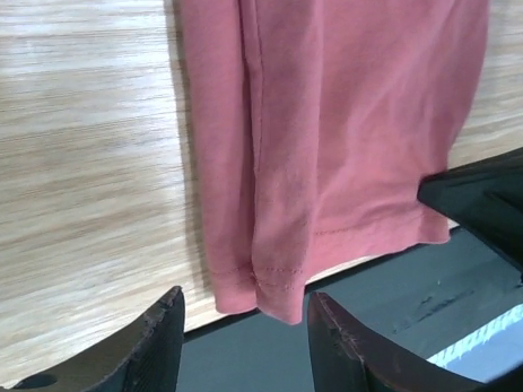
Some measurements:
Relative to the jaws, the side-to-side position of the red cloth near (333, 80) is 3.7 cm to the right.
